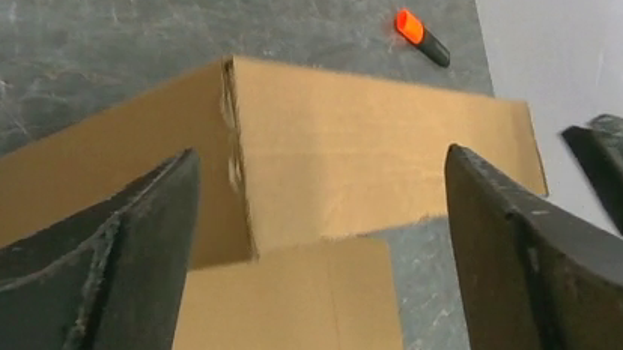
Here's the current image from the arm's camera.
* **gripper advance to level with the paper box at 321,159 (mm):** 27
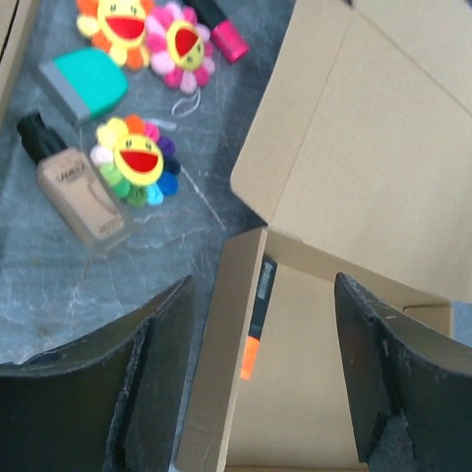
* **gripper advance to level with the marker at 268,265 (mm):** 120
